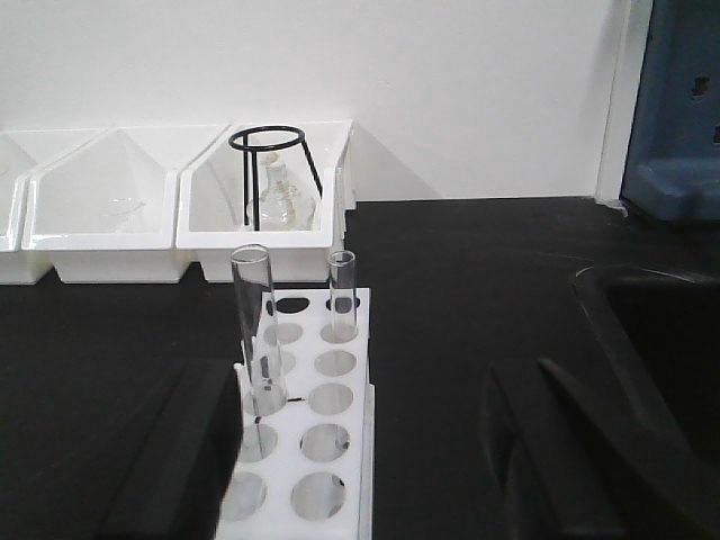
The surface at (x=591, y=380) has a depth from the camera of 0.427 m.
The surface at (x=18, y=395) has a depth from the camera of 0.449 m.
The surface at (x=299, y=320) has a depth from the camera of 0.350 m.
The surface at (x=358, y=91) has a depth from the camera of 0.688 m.
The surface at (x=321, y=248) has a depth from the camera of 0.523 m.
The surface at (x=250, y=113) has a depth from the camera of 0.711 m.
